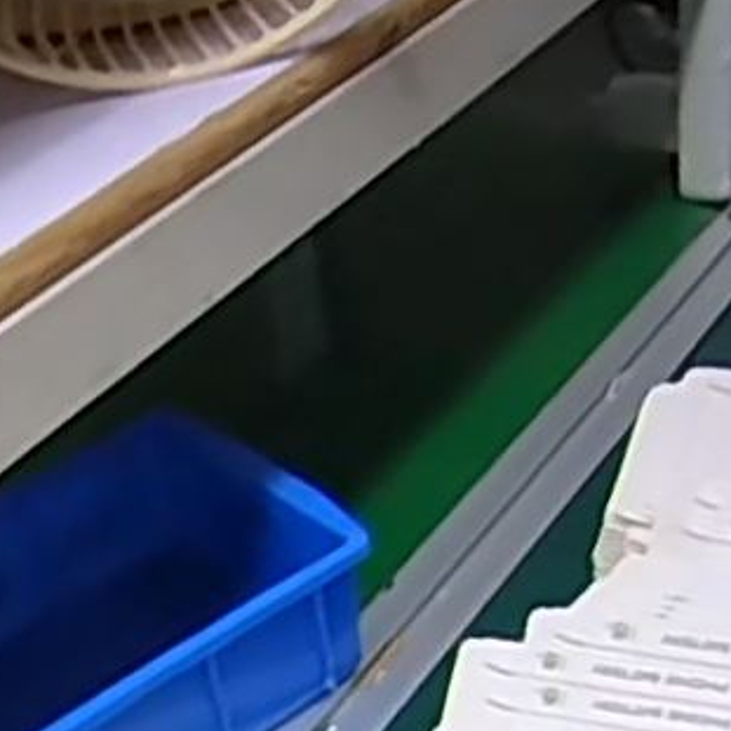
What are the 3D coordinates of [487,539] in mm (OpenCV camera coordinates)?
(52, 73, 671)

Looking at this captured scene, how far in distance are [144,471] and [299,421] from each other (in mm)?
645

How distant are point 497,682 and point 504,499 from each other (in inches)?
6.15

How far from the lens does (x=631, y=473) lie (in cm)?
61.5

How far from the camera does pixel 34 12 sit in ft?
1.764

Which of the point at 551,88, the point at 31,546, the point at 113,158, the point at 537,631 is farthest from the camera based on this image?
the point at 551,88

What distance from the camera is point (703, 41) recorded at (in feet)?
2.728

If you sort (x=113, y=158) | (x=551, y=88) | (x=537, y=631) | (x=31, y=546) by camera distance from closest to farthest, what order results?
(x=113, y=158), (x=537, y=631), (x=31, y=546), (x=551, y=88)

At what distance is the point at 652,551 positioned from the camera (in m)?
0.583

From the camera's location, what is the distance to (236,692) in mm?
589

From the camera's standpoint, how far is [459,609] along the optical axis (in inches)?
25.29

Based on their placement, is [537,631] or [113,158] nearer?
[113,158]

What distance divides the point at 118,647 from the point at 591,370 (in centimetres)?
26.9

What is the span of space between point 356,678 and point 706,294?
330mm

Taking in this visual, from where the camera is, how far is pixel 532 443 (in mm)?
733

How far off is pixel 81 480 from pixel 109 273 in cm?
19.2

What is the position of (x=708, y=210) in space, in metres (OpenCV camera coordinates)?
(0.188, -0.085, 0.879)

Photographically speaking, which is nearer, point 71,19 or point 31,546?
point 71,19

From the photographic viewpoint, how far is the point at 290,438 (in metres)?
1.292

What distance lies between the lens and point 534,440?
73.3cm

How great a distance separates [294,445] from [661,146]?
478 mm

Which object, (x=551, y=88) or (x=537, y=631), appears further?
(x=551, y=88)

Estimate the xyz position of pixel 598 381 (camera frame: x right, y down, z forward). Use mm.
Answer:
(112, 8, 770)
